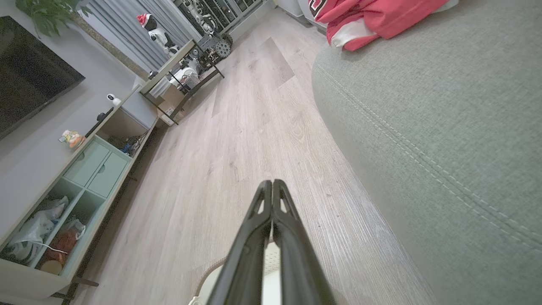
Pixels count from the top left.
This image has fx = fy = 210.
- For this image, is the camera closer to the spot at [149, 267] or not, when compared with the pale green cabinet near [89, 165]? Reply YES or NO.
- YES.
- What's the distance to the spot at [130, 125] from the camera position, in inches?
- Its depth is about 82.7 in.
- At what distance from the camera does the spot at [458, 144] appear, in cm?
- About 17.8 cm from the camera.
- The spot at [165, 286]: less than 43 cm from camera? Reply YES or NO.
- NO.
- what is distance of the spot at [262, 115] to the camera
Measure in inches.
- That's 48.7 in.
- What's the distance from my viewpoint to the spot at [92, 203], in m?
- Close to 1.451 m.
